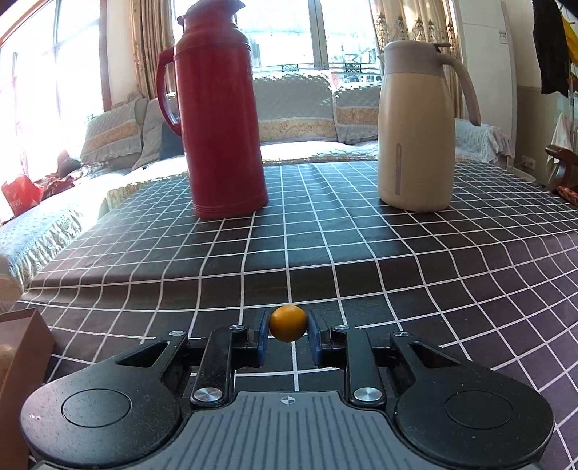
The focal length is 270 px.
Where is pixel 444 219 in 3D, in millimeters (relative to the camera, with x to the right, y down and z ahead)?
(224, -25, 345)

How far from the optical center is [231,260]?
293mm

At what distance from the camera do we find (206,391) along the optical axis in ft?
0.204

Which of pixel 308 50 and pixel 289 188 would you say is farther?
pixel 308 50

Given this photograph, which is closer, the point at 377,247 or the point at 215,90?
the point at 377,247

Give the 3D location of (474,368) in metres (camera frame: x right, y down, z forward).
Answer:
(0.057, 0.039, 0.061)

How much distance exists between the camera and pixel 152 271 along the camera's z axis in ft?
0.928

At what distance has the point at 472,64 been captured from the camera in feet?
4.585

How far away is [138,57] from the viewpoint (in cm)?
168.3

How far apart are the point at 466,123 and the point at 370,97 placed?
2.258 feet

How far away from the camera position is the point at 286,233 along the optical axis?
0.343m

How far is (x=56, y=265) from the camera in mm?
317

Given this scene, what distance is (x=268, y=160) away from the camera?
3.849 feet

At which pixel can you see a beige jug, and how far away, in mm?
[415,130], 329 mm

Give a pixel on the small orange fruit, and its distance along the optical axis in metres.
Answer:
(287, 322), 0.127 metres

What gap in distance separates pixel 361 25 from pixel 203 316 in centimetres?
257.0

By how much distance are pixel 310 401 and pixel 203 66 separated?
0.417m

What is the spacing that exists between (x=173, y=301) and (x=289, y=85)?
1810 millimetres

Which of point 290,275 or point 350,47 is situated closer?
point 290,275

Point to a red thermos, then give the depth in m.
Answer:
[221,115], 0.364 m

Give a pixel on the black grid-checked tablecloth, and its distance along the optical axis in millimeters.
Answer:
(361, 253), 283 millimeters
